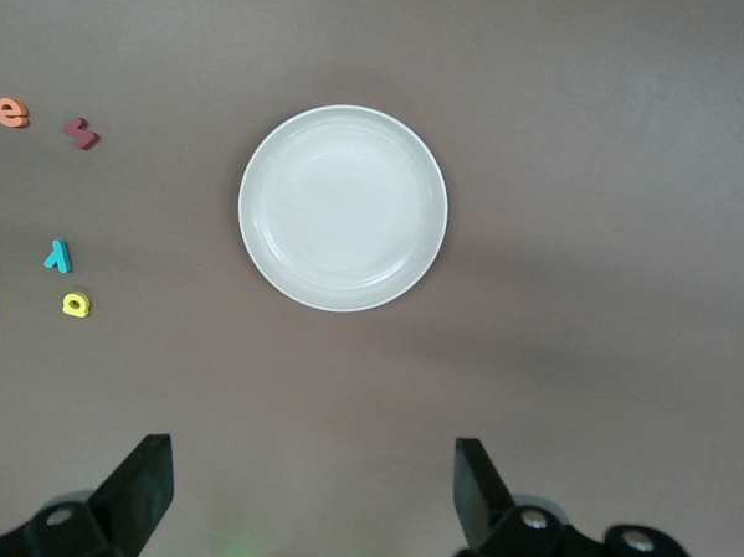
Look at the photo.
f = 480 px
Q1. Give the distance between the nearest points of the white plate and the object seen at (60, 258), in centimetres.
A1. 19

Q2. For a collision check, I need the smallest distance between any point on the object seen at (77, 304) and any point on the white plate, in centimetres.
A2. 19

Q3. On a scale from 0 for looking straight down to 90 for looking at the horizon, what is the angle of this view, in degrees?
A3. 18

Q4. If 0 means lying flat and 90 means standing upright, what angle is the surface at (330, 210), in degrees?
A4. 1

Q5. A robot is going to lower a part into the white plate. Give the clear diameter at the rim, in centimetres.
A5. 19

